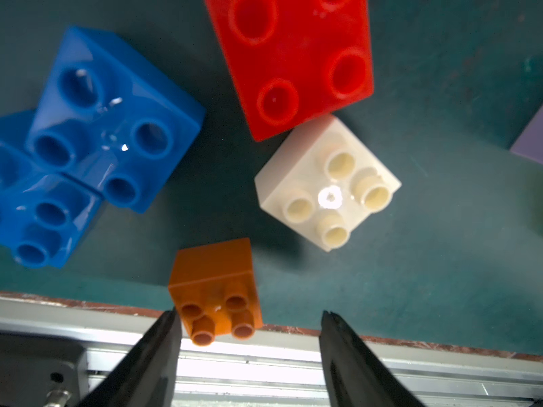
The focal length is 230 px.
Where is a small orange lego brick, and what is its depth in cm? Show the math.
Position in the image: (212, 289)
Edge pixels: (173, 300), (256, 286)
Apparent size = sqrt((256 - 173)^2 + (300 - 286)^2) = 84 px
Physical size ≈ 3.0 cm
Distance = focal length * physical size / apparent size = 230 * 3.0 / 84 = 8.2 cm
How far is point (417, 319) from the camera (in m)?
0.132
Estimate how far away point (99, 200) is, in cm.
6.4
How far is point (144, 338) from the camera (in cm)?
7.4
